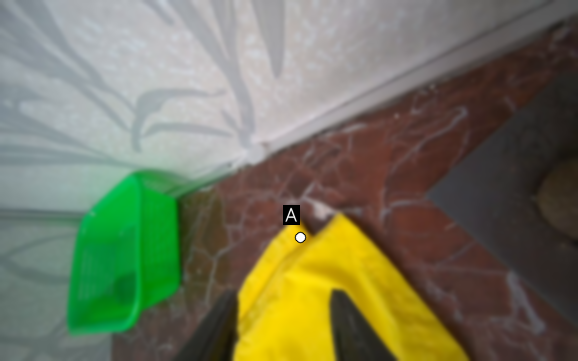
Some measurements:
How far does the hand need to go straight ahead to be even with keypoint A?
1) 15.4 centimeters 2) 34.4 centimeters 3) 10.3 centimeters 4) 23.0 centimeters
1
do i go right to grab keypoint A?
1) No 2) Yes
2
